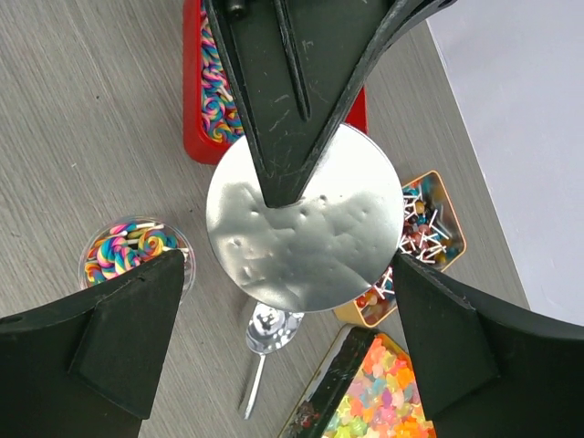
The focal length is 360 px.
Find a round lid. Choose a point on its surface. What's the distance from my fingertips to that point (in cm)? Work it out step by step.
Where the fingertips would meet: at (286, 262), depth ≈ 14.9 cm
Round lid: at (307, 255), depth ≈ 14.7 cm
Forward = object depth - fingertip depth = 14.7 - 14.9 = -0.2 cm
Right of the fingertips ≈ 0.8 cm
Down from the fingertips ≈ -0.3 cm
Straight-line distance = √(forward² + right² + down²) = √((-0.2)² + 0.8² + (-0.3)²) = 0.9 cm
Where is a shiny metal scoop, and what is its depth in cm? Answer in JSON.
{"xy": [272, 328], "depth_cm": 33.9}
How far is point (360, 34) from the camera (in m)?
0.122
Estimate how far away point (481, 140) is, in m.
0.548
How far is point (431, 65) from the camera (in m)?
0.539
